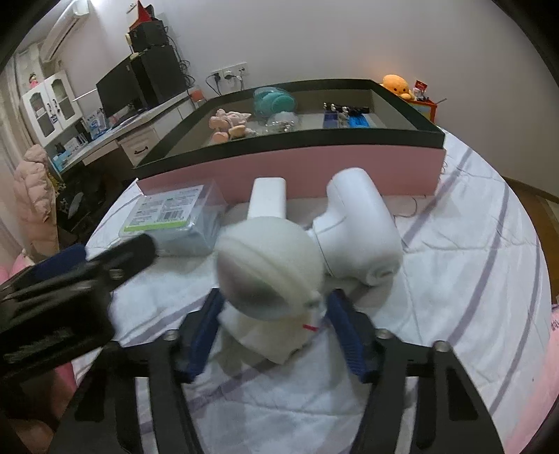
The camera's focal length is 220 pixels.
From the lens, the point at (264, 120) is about 0.31 m away.
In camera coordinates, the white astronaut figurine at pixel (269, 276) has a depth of 0.07 m.
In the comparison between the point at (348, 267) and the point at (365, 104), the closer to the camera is the point at (348, 267).
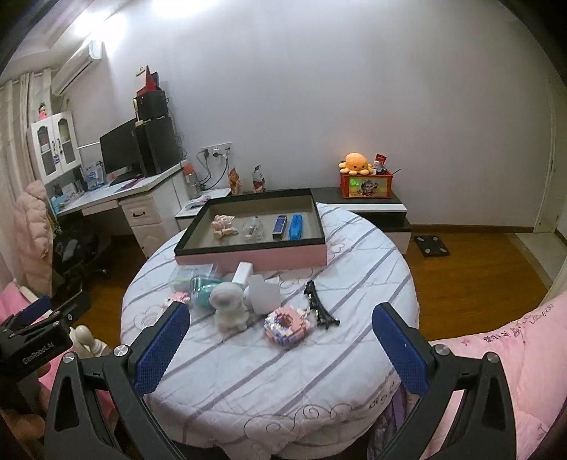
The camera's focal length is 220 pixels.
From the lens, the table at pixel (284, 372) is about 0.23 m away.
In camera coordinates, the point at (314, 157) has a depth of 1.41 m.
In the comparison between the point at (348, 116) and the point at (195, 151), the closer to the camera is the point at (348, 116).
